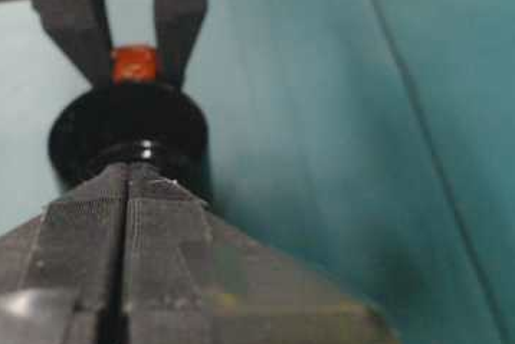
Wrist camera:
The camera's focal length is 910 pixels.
<question>How wide does the handle located at (134, 65) measure? Report lengths in meters. Roughly is fine.</question>
<answer>0.02 m</answer>
<question>What is the true 3D distance from the holder located at (128, 133) to the handle located at (134, 65)? Report lengths in meters. Roughly is fine.</question>
<answer>0.03 m</answer>
